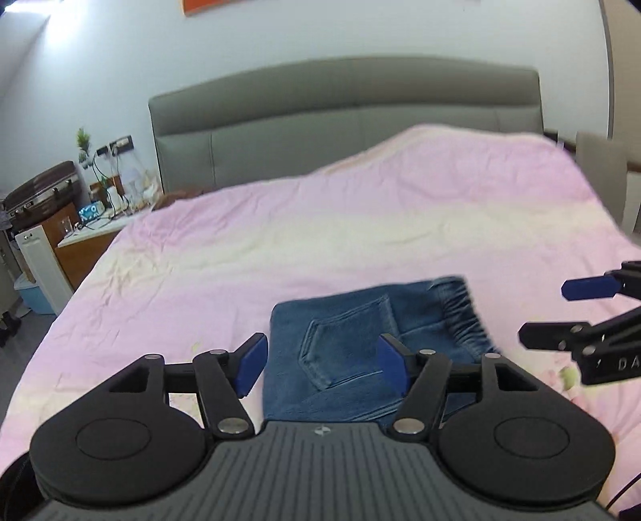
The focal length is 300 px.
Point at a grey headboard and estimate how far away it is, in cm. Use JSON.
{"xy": [297, 118], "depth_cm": 117.0}
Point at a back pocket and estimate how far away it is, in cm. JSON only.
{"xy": [339, 344], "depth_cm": 41.1}
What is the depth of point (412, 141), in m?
1.03
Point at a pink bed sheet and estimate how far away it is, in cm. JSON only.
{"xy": [504, 212], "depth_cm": 73.0}
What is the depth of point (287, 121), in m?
1.17
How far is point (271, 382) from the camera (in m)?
0.37
